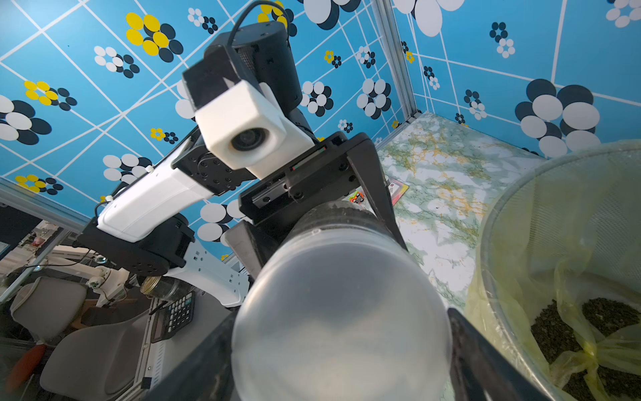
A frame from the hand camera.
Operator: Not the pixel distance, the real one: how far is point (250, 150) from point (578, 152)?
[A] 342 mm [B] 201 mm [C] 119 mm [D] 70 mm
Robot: A
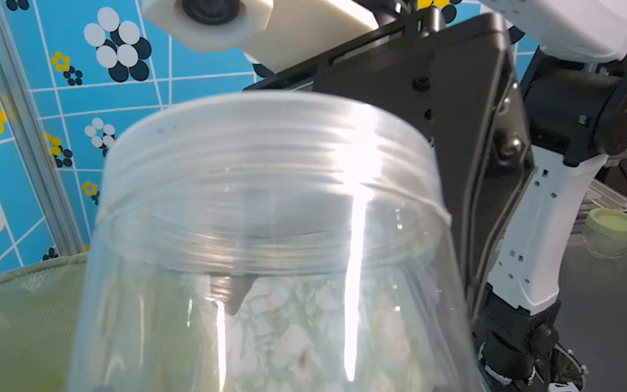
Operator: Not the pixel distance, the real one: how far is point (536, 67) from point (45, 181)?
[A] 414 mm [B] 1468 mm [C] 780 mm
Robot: C
